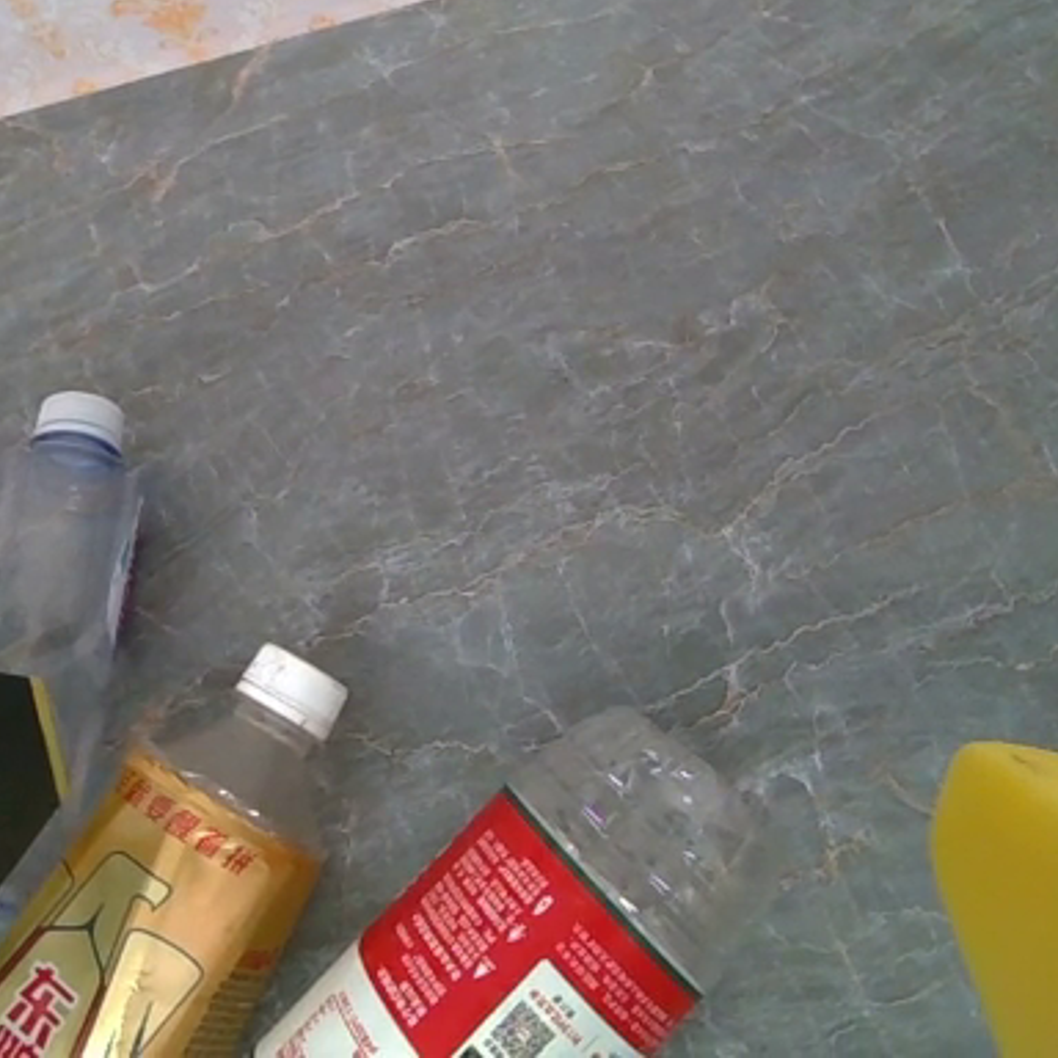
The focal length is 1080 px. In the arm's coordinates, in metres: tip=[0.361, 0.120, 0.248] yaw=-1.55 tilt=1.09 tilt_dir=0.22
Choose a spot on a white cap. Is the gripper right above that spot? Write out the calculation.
White cap: at (285, 684)
Where the gripper would land: (699, 987)
Offset right in the picture ≈ -0.103 m
Offset up in the picture ≈ 0.080 m
Picture right, in the arm's axes = (cos(yaw), sin(yaw)) = (cos(-1.55), sin(-1.55)) = (0.021, -1.000)
Picture up, in the arm's axes = (-sin(yaw), cos(yaw)) = (1.000, 0.021)
Move = offset right · picture right + offset up · picture up = -0.103 · (0.021, -1.000) + 0.080 · (1.000, 0.021) = (0.078, 0.105) m
Target = tip + move = (0.361, 0.120) + (0.078, 0.105) = (0.439, 0.225) m
Distance to move = √(0.078² + 0.105²) = 0.131 m
Lined up (within 0.02 m)? 0.131 ≥ 0.02, so no
